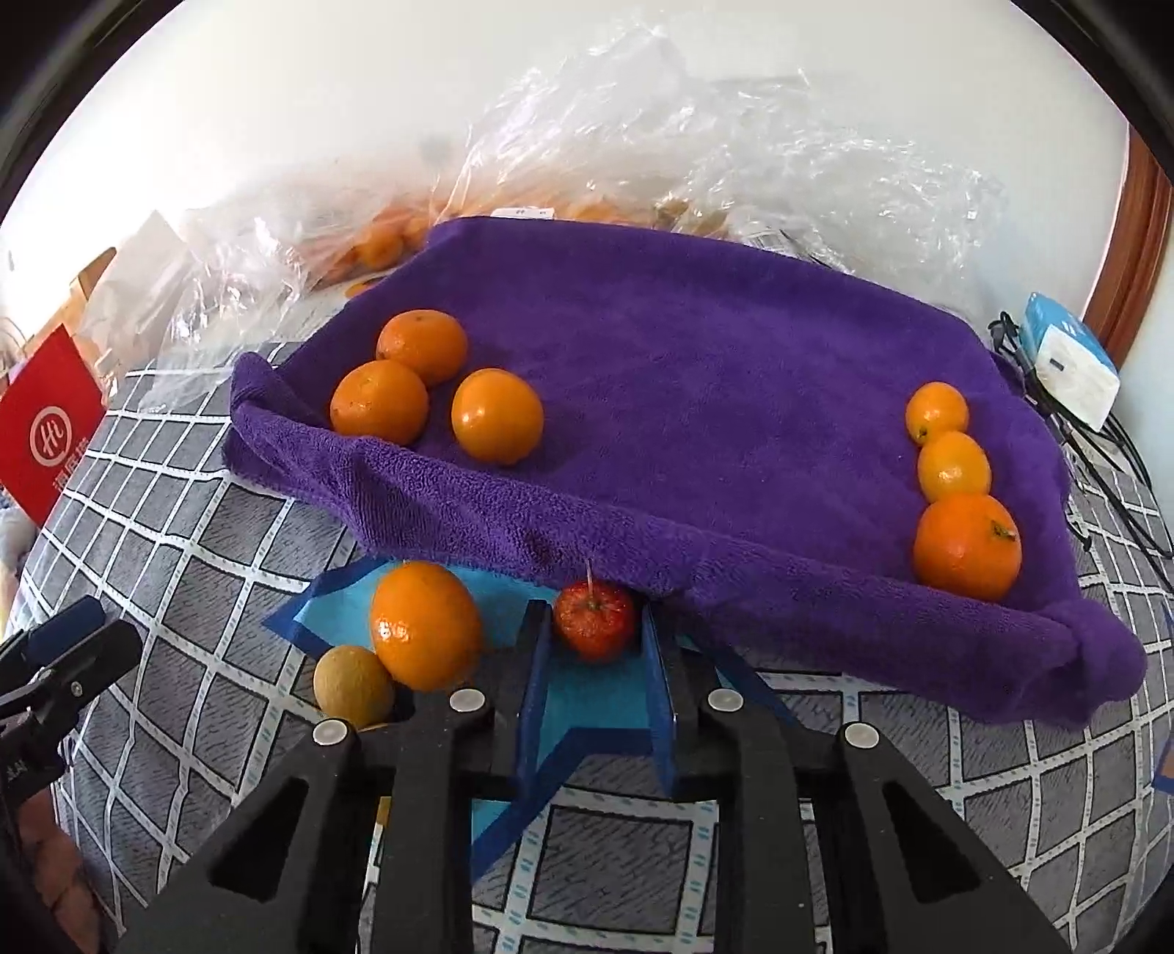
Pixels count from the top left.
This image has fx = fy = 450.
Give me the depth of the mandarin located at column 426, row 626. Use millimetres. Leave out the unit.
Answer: 102
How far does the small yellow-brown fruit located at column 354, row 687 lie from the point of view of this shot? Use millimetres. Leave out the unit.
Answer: 97
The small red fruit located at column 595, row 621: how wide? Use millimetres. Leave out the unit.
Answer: 22
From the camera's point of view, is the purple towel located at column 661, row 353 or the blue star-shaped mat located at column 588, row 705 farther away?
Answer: purple towel
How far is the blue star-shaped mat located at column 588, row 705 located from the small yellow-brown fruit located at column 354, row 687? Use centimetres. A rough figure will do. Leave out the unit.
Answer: 6
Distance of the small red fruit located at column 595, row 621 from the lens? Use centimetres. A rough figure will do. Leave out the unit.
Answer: 11
